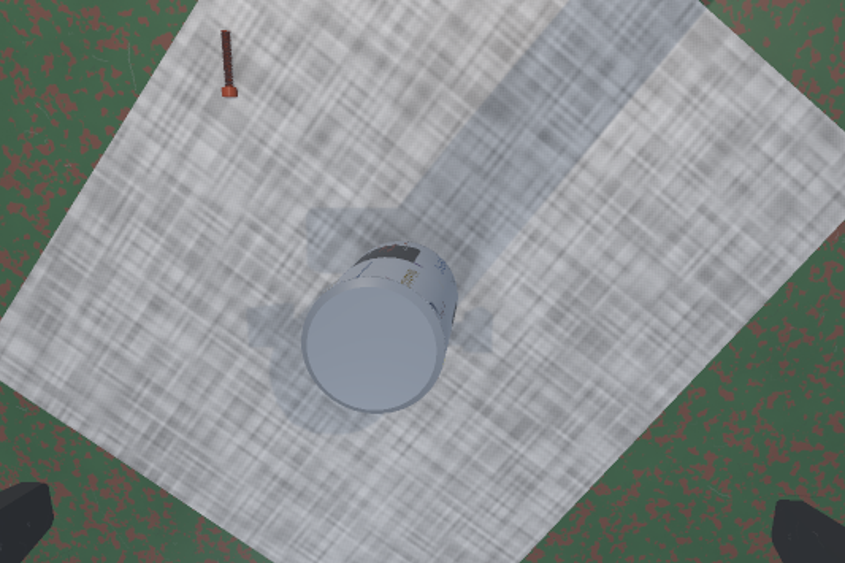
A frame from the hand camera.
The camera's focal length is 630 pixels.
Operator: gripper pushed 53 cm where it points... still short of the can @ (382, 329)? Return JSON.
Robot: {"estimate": false}
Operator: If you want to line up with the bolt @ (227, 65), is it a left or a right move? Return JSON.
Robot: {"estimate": "left"}
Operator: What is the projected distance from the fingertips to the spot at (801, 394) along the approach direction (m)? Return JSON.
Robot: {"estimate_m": 0.323}
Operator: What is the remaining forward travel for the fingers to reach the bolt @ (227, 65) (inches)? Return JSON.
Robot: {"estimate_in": 12.8}
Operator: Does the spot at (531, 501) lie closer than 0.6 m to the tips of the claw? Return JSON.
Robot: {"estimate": true}
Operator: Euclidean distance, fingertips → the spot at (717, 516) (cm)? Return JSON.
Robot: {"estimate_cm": 43.2}
